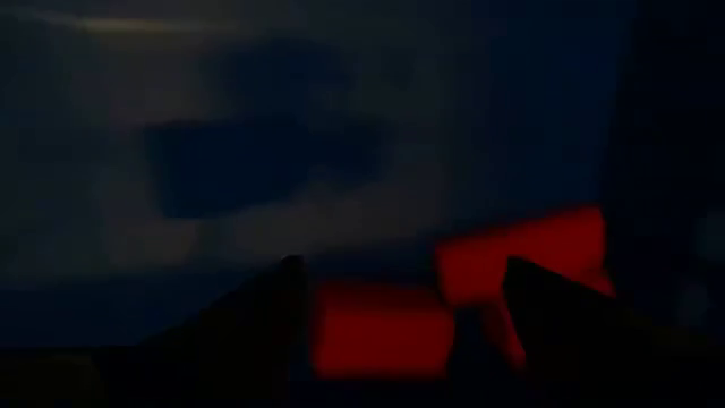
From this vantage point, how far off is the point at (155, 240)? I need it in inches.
6.2
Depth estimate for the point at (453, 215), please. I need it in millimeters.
190
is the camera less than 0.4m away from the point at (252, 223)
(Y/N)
Y.
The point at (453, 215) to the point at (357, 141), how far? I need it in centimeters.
6.4
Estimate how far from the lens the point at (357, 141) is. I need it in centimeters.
16.8
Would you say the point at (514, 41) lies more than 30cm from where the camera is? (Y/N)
N.
